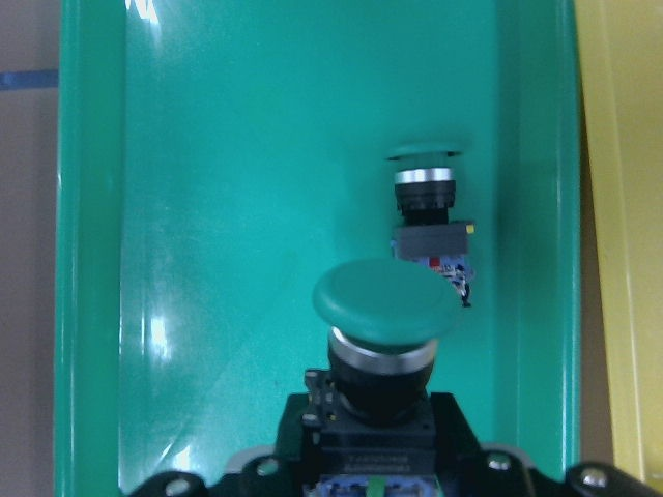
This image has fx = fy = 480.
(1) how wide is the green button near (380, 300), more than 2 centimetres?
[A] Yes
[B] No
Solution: A
